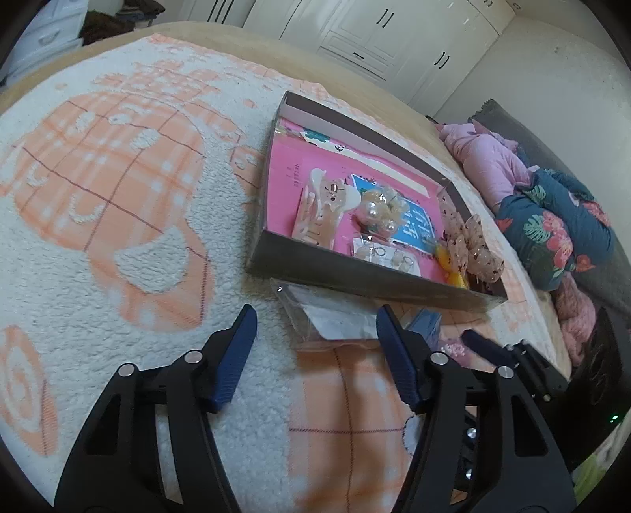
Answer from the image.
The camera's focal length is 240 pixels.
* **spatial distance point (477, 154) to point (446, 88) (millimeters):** 2216
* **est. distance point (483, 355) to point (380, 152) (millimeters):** 284
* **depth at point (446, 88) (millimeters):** 2066
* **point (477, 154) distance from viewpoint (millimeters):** 748
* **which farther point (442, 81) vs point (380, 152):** point (442, 81)
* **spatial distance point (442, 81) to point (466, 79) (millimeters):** 338
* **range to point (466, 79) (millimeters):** 1902
